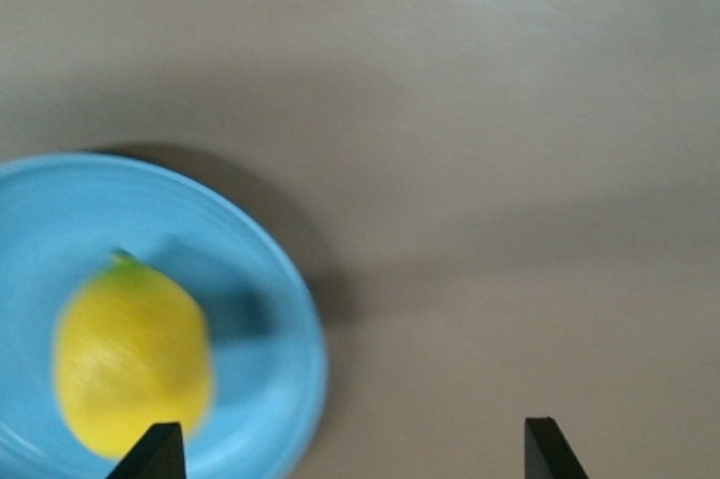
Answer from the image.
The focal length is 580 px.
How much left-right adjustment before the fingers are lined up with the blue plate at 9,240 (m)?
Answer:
0.162 m to the left
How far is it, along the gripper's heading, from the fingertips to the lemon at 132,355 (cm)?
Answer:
6.9 cm
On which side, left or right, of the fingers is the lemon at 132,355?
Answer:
left
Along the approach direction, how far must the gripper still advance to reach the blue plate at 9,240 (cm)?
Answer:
10.3 cm
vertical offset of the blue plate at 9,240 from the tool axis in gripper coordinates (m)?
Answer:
0.037 m up
